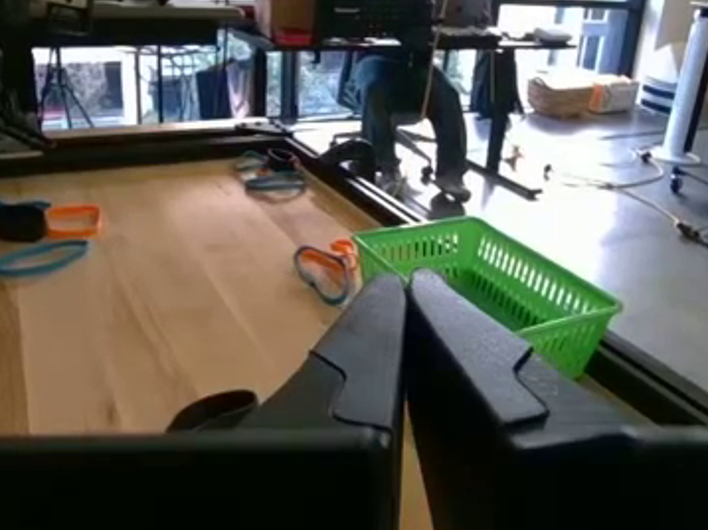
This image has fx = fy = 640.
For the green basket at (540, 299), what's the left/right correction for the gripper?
Right 11.9 cm.
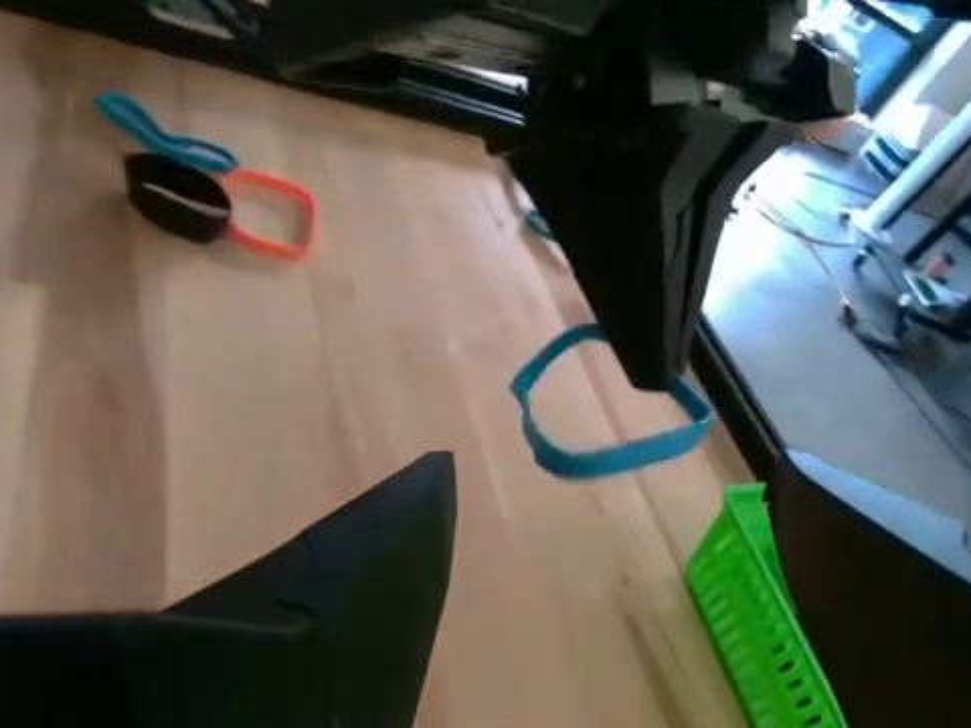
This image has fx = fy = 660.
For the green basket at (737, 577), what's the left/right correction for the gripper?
Right 6.8 cm.
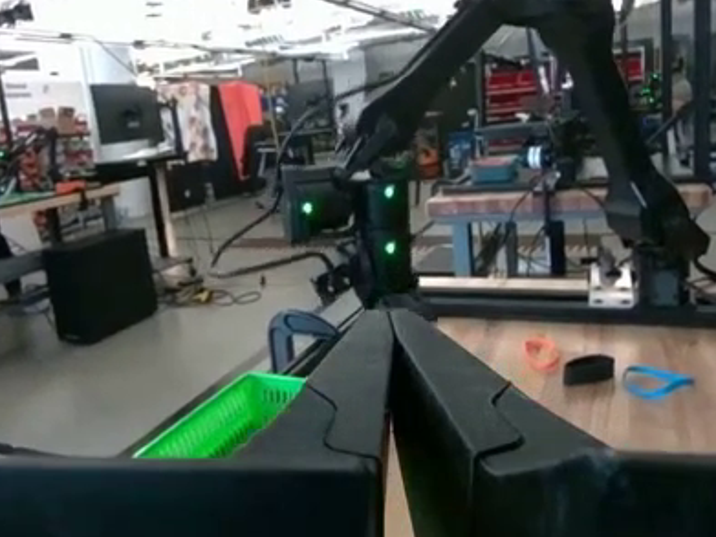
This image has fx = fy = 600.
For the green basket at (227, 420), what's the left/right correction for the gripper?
Left 10.7 cm.
